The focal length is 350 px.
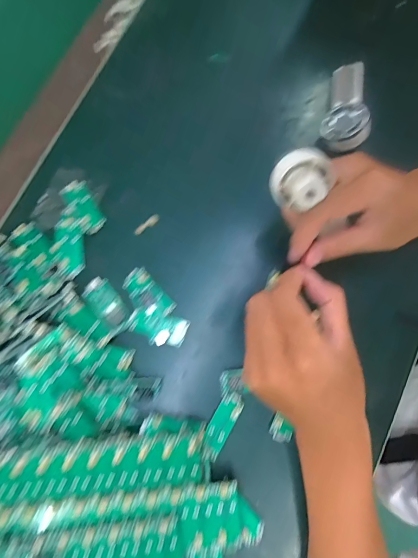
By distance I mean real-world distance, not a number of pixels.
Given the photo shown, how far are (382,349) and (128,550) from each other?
0.268 m

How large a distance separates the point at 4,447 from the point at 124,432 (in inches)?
3.50

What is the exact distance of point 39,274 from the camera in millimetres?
319

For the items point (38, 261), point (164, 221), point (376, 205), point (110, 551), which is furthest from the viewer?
point (164, 221)

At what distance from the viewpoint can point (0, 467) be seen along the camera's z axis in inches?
11.01

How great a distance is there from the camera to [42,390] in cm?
29.7

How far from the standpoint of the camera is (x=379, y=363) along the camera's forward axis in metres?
0.322

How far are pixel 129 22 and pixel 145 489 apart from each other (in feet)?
1.473

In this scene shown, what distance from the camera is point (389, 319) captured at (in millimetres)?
322

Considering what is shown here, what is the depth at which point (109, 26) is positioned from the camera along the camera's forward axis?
1.197 ft

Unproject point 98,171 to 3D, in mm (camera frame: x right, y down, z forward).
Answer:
(-106, -105, 341)

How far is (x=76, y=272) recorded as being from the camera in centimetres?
32.8

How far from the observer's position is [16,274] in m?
0.314

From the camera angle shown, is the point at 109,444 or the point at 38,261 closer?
the point at 109,444

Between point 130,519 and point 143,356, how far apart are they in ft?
0.403

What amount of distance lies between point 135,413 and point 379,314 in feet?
0.788

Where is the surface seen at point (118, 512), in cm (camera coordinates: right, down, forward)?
(-6.9, 18.0, 28.3)

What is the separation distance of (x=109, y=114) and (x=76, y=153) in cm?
4.9

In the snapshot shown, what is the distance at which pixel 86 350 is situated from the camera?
0.981ft

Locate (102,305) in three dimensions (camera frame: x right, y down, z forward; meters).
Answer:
(-0.092, 0.022, 0.315)

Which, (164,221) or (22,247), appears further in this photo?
(164,221)

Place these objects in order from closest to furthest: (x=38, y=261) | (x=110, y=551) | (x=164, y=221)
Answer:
(x=110, y=551) < (x=38, y=261) < (x=164, y=221)
